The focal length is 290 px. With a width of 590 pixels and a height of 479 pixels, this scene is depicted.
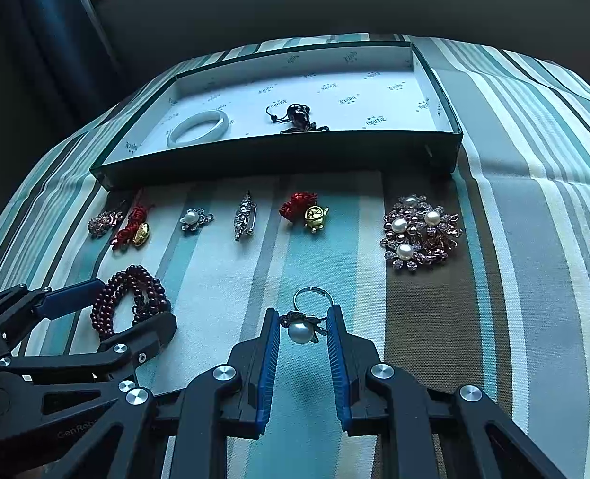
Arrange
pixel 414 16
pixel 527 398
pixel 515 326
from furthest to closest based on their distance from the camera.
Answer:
1. pixel 414 16
2. pixel 515 326
3. pixel 527 398

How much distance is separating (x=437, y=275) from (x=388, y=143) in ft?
0.290

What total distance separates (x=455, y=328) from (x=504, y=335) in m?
0.029

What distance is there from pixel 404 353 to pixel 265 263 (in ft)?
0.307

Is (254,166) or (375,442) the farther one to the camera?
(254,166)

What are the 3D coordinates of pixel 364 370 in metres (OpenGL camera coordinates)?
(0.021, -0.039, -0.078)

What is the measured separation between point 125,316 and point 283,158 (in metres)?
0.156

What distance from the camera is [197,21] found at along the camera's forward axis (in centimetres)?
65.5

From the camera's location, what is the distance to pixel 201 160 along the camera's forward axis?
0.211 metres

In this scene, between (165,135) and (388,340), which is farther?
(165,135)

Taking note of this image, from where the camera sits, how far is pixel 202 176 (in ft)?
0.746

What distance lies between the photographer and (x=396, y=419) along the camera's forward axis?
5.6 cm

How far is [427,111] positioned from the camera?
23.0cm

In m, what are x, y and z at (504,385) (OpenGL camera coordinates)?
(0.100, -0.070, -0.099)

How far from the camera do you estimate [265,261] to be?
0.172m

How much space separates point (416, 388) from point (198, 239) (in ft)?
0.549

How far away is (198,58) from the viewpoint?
0.567 m

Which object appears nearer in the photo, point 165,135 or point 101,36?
point 165,135

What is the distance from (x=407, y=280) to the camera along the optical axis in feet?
0.473

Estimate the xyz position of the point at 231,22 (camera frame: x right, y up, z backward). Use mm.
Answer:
(-191, 631, -656)

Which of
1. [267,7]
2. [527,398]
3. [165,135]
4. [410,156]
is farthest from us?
[267,7]

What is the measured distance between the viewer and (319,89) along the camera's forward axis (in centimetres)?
28.8

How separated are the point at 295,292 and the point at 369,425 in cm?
9.8
